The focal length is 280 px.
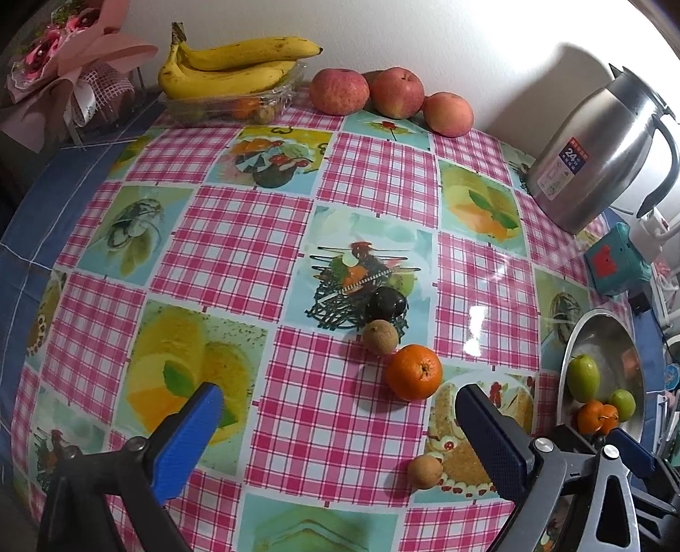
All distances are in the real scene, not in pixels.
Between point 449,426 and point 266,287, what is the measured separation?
18.4 cm

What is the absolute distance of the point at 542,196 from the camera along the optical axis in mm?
309

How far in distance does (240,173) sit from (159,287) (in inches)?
5.59

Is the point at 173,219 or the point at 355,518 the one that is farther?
the point at 173,219

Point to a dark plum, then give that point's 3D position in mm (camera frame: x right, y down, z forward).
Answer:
(387, 303), at (35, 20, 203)

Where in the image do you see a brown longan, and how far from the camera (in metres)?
(380, 337), 0.188 metres

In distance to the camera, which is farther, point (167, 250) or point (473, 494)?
point (167, 250)

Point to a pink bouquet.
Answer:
(68, 64)

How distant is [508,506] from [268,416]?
22.8 cm

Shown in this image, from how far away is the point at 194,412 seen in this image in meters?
0.08

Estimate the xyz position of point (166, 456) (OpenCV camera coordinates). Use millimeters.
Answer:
(-50, 50, 56)

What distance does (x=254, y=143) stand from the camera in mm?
294

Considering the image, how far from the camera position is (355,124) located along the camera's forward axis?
0.34 meters

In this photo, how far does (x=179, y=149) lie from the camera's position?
0.927 ft

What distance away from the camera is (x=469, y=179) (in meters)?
0.31

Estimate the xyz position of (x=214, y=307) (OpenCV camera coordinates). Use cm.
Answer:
(-9.9, 2.3, 20.5)

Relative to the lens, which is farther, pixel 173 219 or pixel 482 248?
pixel 482 248

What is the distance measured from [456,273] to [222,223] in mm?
221

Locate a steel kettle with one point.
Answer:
[601, 160]

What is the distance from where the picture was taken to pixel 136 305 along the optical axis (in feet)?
0.65

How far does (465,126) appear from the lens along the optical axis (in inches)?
12.71
